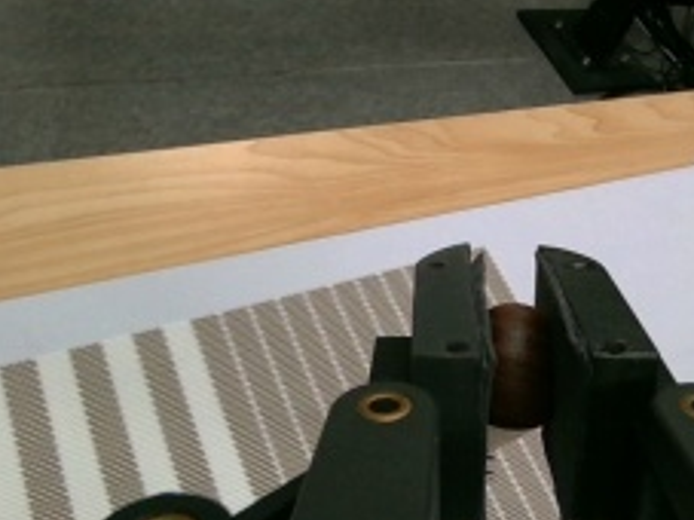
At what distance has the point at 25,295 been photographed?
0.989 ft

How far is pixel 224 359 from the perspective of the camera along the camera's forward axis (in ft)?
0.917

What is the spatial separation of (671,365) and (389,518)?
0.319 meters

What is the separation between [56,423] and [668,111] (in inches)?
18.16

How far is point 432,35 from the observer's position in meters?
1.605

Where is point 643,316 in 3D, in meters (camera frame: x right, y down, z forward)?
(0.160, 0.031, 0.340)

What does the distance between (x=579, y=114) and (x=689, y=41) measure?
1.446 meters

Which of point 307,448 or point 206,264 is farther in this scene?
point 206,264

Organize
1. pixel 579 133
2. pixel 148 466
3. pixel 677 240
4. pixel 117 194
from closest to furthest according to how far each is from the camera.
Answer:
pixel 148 466 < pixel 117 194 < pixel 677 240 < pixel 579 133

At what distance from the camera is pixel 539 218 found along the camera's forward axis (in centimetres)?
36.3

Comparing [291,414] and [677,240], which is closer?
[291,414]

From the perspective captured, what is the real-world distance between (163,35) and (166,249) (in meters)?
1.192

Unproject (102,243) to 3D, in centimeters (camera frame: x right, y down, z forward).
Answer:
(-11.0, -0.8, 32.4)

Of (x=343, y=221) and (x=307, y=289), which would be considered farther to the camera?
(x=343, y=221)

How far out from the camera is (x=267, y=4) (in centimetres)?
152.8

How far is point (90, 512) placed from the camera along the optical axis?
23.9cm

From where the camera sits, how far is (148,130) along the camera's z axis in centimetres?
125.5

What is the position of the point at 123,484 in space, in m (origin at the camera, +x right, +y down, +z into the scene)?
(-0.077, 0.079, 0.246)

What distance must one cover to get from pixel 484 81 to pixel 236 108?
0.595 m

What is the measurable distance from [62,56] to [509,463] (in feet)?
4.168

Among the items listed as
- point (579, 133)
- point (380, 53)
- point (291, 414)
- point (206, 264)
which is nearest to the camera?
point (291, 414)

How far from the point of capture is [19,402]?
0.255m

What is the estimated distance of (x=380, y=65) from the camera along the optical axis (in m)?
1.497
